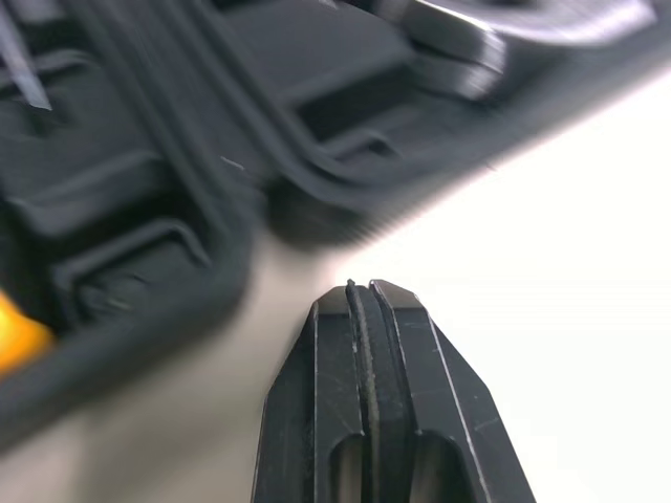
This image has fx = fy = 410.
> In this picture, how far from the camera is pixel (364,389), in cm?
About 6.0 centimeters.
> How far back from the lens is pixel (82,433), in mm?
It's roughly 79 millimeters from the lens.
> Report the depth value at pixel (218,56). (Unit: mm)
About 95 millimeters.
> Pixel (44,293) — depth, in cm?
8.0 centimeters, roughly.
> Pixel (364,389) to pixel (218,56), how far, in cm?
I get 8.0 centimeters.
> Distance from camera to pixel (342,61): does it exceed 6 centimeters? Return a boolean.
true
